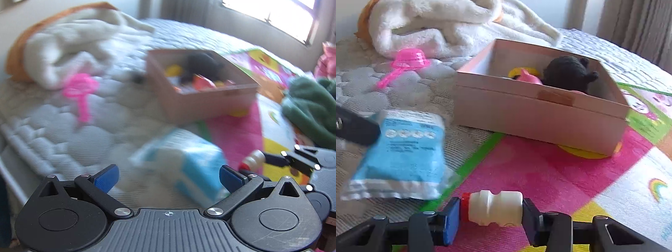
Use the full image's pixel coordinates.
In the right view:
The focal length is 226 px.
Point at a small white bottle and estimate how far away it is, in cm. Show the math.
Location: (495, 206)
Opposite edges: (494, 223), (495, 194)
Size in the image = sqrt((495 - 494)^2 + (223 - 194)^2) = 29 px
True size: about 1.7 cm
Depth = focal length * true size / size in the image = 226 * 1.7 / 29 = 13.2 cm
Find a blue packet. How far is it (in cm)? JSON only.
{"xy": [402, 153], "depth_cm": 14.8}
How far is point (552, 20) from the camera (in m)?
1.217
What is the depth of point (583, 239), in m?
0.082
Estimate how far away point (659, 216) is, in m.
0.178
